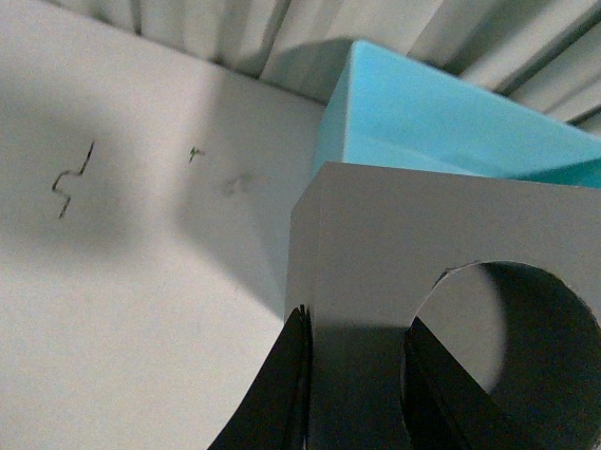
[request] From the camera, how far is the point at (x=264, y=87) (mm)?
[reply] Its depth is about 435 mm.
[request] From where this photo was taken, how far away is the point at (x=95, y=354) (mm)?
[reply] It's about 283 mm away.
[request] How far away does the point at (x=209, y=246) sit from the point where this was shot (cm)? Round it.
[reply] That's 34 cm.
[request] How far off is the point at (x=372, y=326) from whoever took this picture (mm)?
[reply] Somewhere near 87 mm.
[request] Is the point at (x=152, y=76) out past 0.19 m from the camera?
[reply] yes
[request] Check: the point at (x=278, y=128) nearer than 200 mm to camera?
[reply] no
